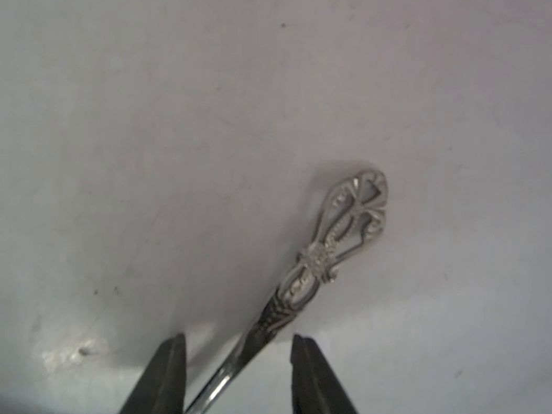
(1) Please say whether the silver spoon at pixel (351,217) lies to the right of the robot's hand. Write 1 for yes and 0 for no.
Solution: 1
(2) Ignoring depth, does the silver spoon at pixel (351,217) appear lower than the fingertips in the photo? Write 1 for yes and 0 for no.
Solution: 0
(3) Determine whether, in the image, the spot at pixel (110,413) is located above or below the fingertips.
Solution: below
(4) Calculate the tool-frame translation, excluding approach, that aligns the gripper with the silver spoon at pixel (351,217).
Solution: 3.1cm to the right; 3.0cm up
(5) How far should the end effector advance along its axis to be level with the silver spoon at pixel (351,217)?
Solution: 1.8cm
